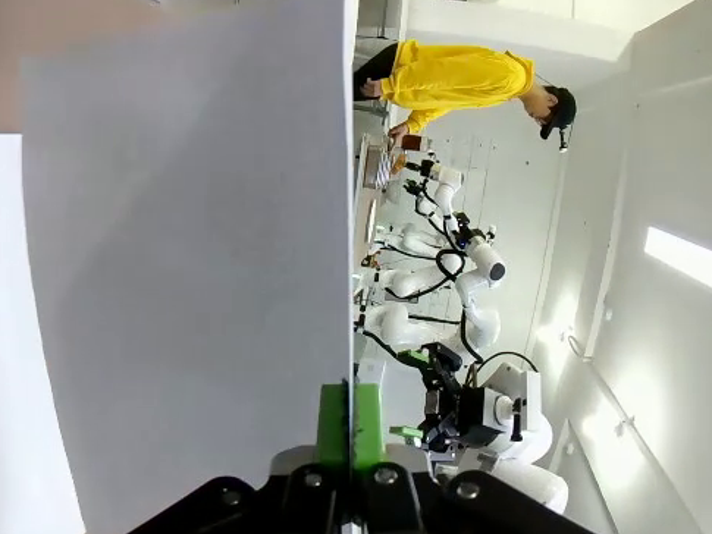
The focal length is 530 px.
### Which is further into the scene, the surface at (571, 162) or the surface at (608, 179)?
The surface at (571, 162)

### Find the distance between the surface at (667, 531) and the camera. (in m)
1.87 metres

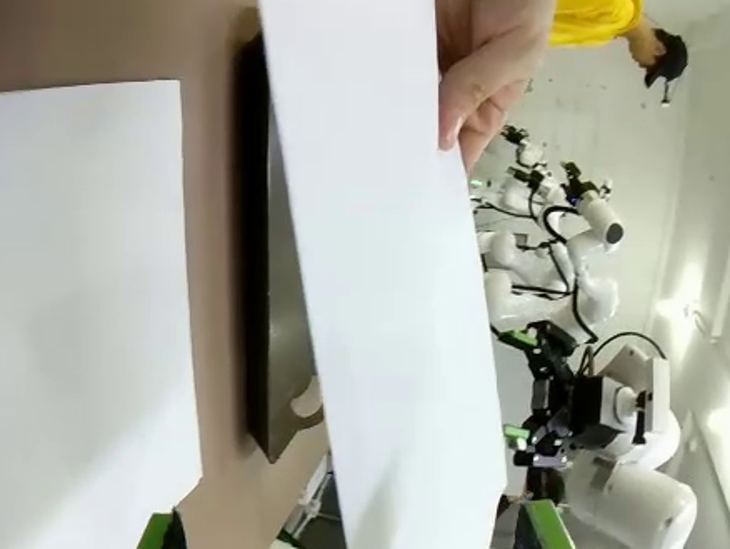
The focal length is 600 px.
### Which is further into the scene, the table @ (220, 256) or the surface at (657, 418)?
The surface at (657, 418)

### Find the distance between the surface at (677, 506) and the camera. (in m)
0.58 metres

